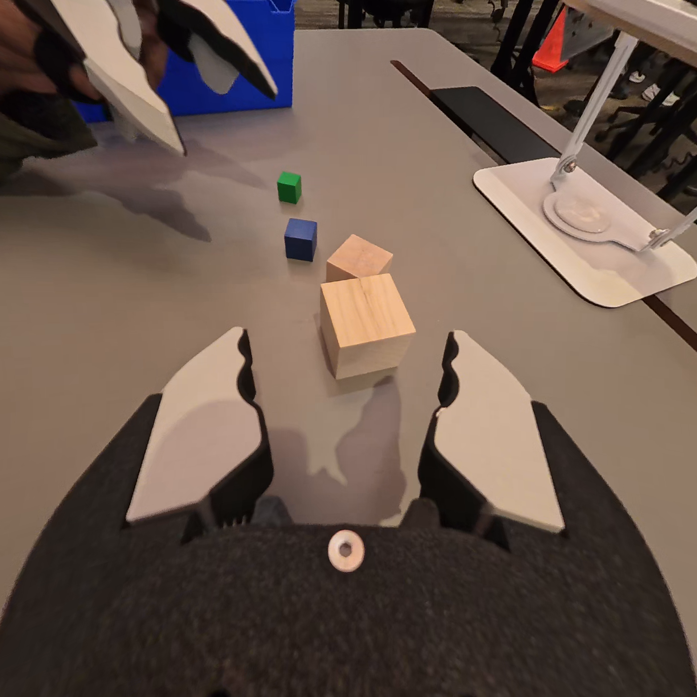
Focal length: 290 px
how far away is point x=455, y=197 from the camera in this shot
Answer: 34 centimetres
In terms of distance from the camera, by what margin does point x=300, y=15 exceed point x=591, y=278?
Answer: 247 centimetres
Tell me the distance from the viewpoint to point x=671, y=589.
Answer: 17 centimetres
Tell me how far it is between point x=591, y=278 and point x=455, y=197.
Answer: 17 centimetres
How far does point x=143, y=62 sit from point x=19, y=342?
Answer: 23 centimetres
